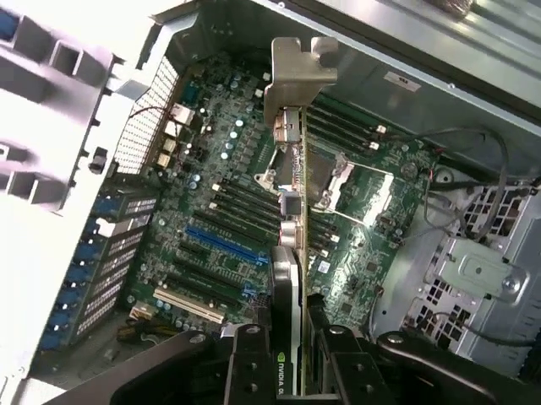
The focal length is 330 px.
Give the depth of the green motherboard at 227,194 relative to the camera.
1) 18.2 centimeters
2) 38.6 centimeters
2
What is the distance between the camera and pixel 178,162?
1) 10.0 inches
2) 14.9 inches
2
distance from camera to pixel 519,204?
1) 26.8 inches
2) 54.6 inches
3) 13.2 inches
3
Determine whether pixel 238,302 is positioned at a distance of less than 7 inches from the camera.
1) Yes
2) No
2
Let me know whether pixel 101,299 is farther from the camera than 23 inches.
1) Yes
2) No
2
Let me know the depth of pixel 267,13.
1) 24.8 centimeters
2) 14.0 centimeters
1
